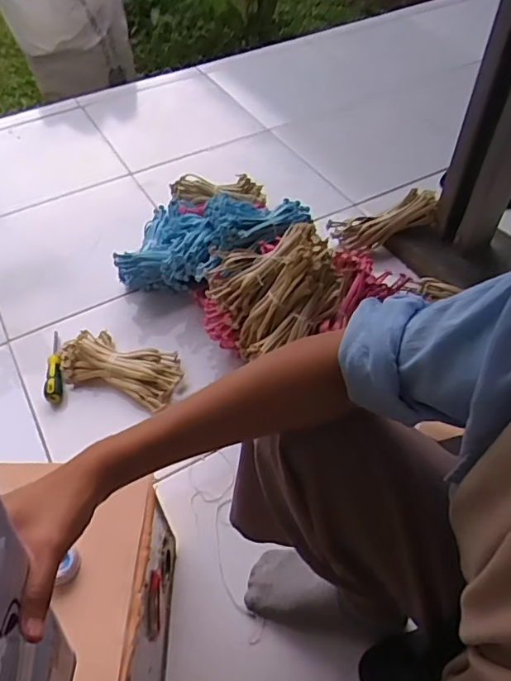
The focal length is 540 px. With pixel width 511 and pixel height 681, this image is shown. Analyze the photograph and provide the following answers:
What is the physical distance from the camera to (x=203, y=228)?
3.102 ft

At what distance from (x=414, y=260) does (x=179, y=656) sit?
30.96 inches

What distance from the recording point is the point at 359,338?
0.375 metres

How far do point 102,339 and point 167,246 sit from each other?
0.670 feet

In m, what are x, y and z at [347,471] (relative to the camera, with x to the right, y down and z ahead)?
(0.074, 0.105, 0.432)

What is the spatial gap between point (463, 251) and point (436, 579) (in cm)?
72.4

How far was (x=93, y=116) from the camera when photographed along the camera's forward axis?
149.3 cm

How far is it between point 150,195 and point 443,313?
1.064m

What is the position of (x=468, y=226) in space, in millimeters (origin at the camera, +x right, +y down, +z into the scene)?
(386, -206, 976)

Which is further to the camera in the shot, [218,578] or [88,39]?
[88,39]

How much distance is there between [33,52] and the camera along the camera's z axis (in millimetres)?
1589

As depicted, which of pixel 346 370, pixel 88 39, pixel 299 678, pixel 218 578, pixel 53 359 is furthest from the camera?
pixel 88 39

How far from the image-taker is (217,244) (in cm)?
88.8

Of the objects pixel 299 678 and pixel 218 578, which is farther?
pixel 218 578

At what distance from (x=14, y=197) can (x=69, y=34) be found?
1.586ft

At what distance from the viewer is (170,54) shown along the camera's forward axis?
80.98 inches

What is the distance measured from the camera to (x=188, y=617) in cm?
69.2

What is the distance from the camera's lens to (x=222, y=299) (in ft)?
2.798

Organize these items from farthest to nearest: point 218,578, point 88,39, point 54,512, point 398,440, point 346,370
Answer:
1. point 88,39
2. point 218,578
3. point 398,440
4. point 346,370
5. point 54,512

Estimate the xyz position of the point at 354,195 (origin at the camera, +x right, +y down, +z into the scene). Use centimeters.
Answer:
(30.8, -45.3, 167.8)

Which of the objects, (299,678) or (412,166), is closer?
(299,678)

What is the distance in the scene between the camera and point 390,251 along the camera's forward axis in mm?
1061

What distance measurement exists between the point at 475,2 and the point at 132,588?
2061 millimetres
